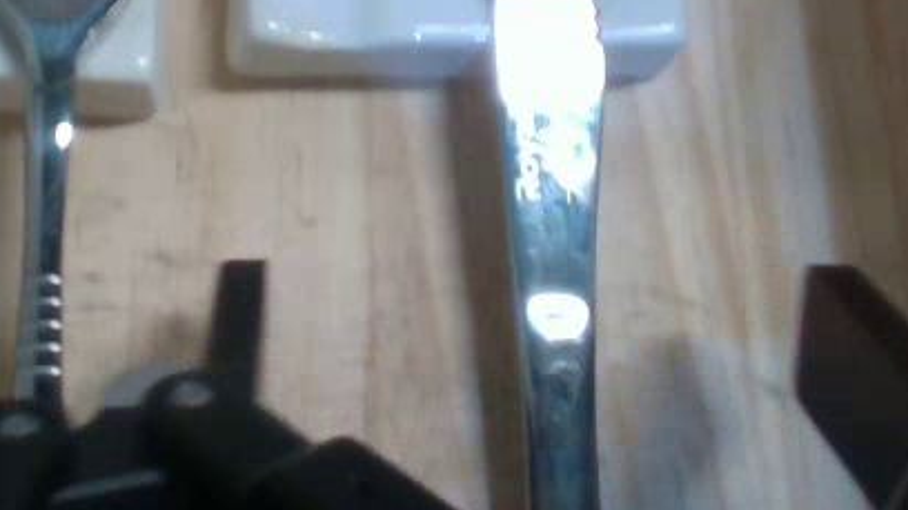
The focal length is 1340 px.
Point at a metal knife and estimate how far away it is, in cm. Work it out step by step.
Location: (546, 16)
Edges: (497, 82), (604, 80)
Size in pixels = sqrt((604 - 497)^2 + (82 - 80)^2) = 107 px
True size: about 1.7 cm
Depth = focal length * true size / size in pixels = 1340 * 1.7 / 107 = 21.3 cm
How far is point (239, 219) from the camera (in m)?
0.22
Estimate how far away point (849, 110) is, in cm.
24.0
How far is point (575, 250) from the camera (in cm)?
21.7
